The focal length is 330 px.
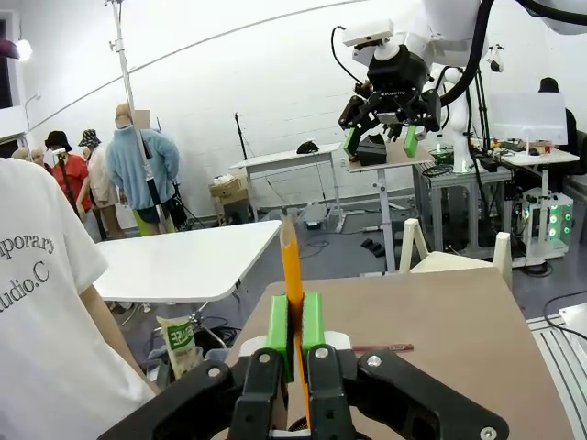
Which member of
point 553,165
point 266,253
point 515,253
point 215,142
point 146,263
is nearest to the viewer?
point 146,263

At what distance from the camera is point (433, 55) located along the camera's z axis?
46.5cm

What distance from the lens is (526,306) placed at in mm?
1696

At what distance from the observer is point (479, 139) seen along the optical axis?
97.86 inches

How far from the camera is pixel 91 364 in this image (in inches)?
18.56

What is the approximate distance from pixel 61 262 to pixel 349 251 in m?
2.69

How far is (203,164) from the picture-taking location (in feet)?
14.51

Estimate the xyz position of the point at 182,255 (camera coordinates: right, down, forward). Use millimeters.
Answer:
(-435, 102, 1224)

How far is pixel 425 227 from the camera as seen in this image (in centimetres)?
270.7

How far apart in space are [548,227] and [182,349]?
2679 millimetres

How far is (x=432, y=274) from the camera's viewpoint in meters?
0.77

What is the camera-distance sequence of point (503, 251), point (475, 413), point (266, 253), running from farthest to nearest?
point (266, 253) → point (503, 251) → point (475, 413)

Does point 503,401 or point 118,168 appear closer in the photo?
point 503,401

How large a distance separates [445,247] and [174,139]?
3742 millimetres

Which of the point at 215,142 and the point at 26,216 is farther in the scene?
the point at 215,142

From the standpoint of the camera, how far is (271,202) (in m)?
4.35

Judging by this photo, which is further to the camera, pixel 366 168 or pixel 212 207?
pixel 212 207

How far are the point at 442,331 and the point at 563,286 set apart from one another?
6.356 ft

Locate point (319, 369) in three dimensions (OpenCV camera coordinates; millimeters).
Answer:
(9, 50, 111)

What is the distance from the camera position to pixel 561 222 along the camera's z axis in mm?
2026

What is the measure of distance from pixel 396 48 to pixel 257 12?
4.00 metres

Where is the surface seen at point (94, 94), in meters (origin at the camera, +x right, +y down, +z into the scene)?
(-3.226, -2.143, 4.346)

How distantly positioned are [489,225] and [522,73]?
7.735 feet
